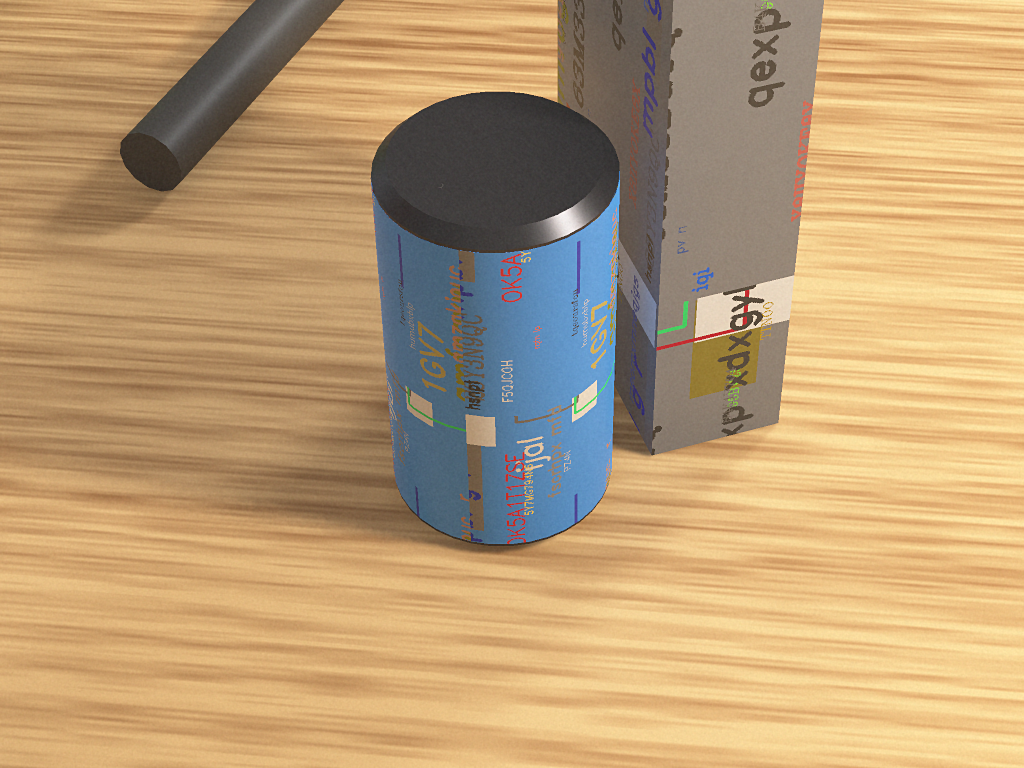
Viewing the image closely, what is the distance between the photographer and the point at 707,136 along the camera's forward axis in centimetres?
55.2

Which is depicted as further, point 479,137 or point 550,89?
point 550,89

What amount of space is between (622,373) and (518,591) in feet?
0.278

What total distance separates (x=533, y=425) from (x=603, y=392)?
2.6 centimetres

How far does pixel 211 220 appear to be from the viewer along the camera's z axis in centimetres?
71.7

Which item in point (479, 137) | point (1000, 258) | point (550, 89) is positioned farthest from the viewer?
point (550, 89)

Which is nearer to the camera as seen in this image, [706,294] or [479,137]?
[479,137]

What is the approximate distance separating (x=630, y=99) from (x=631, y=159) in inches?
0.77

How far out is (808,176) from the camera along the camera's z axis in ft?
2.395

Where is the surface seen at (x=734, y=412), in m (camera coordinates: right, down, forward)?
(0.068, 0.009, 0.632)

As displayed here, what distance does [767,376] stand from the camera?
0.626 m

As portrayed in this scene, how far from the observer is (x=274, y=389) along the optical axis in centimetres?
65.7

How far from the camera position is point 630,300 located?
615 millimetres

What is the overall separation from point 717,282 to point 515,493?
84 millimetres

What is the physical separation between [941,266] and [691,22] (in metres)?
0.204

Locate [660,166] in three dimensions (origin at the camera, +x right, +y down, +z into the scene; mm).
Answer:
(40, -59, 558)

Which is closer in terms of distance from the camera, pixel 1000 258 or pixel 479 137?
pixel 479 137

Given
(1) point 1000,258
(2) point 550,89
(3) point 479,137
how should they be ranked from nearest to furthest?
1. (3) point 479,137
2. (1) point 1000,258
3. (2) point 550,89

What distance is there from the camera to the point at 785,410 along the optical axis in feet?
2.123

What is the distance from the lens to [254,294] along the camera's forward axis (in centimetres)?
69.0

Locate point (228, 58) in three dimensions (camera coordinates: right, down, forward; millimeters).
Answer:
(-102, -117, 743)

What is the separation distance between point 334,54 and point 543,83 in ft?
0.269

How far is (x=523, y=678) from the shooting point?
0.574 metres
